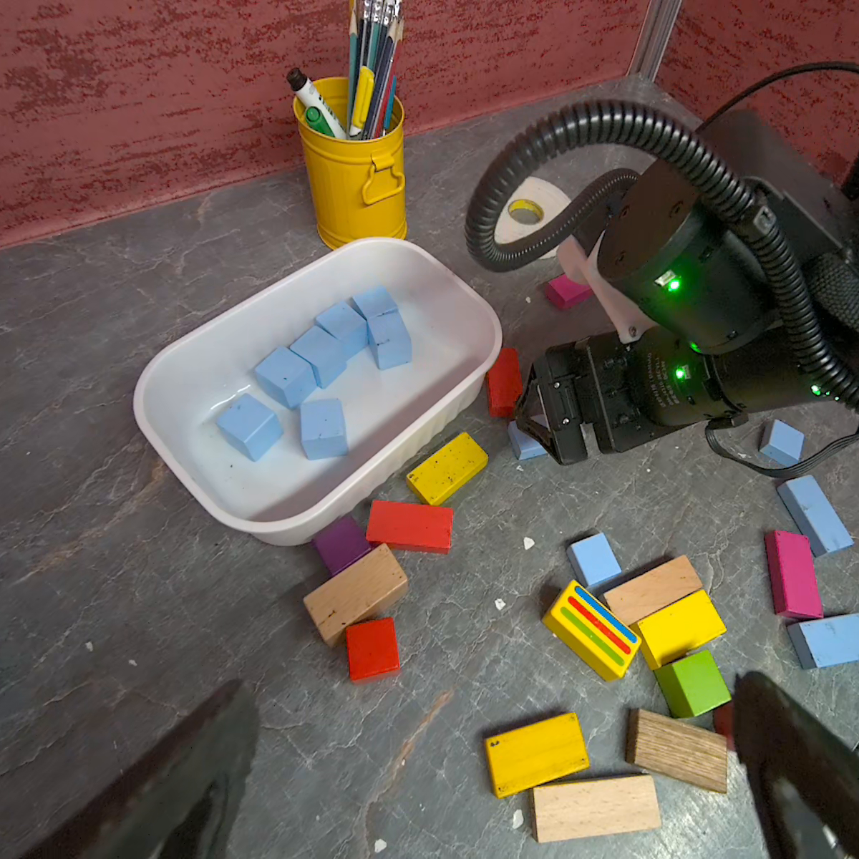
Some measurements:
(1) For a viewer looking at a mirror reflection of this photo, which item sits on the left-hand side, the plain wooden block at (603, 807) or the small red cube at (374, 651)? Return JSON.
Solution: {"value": "the plain wooden block"}
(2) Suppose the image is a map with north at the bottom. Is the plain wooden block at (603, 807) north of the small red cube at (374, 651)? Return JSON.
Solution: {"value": "yes"}
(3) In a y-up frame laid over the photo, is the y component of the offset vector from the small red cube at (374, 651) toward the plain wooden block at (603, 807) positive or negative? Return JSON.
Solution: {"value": "negative"}
